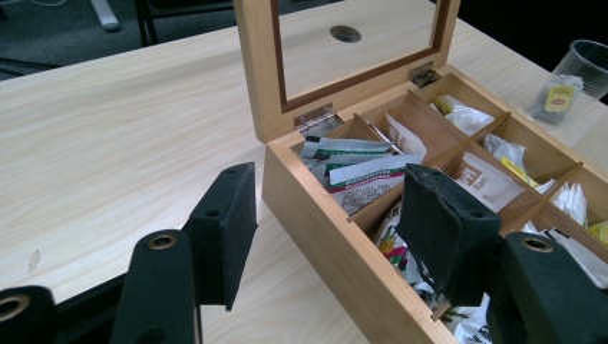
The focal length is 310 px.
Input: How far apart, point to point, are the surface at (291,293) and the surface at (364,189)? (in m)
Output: About 0.097 m apart.
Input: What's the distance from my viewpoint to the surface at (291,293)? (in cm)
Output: Maybe 23.6 cm.
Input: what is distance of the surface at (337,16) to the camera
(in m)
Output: That's 0.510 m.
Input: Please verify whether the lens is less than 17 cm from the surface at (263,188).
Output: no
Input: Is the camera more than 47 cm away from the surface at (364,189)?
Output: no
